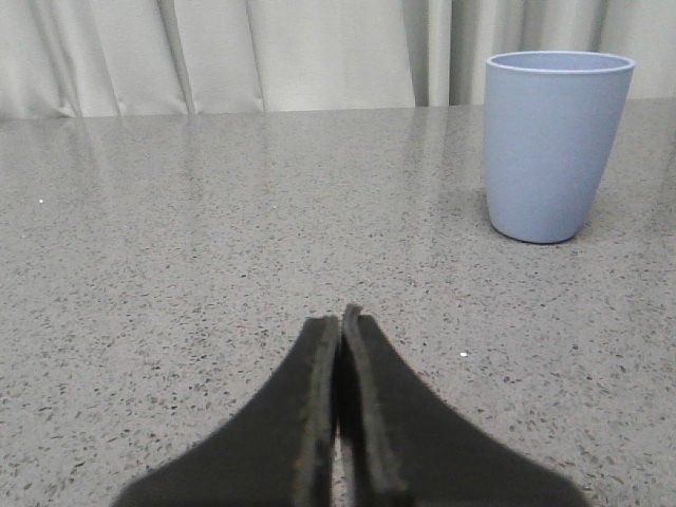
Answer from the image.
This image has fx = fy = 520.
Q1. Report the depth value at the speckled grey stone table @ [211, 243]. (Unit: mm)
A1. ~334 mm

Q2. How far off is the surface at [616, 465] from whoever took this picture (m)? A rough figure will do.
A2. ~0.18 m

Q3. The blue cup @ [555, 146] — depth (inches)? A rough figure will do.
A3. ~11 in

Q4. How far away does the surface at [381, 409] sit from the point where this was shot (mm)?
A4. ~77 mm

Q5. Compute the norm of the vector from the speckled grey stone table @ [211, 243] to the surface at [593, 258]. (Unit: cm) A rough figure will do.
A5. ~23 cm

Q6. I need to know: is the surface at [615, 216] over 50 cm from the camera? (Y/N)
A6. N

